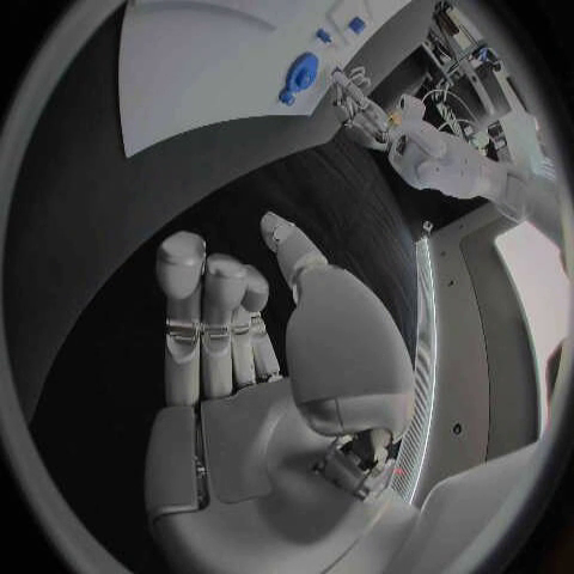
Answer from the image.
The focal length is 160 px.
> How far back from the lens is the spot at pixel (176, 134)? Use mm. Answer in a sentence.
The estimated depth of the spot at pixel (176, 134) from the camera is 119 mm.
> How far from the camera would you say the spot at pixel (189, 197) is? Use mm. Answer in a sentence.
The range from the camera to the spot at pixel (189, 197) is 231 mm.
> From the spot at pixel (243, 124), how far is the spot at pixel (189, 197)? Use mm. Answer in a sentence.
The Euclidean distance from the spot at pixel (243, 124) to the spot at pixel (189, 197) measures 129 mm.
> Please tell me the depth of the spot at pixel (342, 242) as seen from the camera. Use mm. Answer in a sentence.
The scene depth at the spot at pixel (342, 242) is 1133 mm.
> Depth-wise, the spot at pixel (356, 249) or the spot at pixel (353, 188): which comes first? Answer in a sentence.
When the spot at pixel (356, 249) and the spot at pixel (353, 188) are compared by distance to the camera, the closer is the spot at pixel (356, 249).
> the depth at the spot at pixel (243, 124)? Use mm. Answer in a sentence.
Relative to the camera, the spot at pixel (243, 124) sits at a depth of 193 mm.
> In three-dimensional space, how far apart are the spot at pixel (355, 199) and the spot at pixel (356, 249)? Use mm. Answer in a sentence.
The distance from the spot at pixel (355, 199) to the spot at pixel (356, 249) is 506 mm.
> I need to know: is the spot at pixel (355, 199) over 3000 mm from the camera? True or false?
false
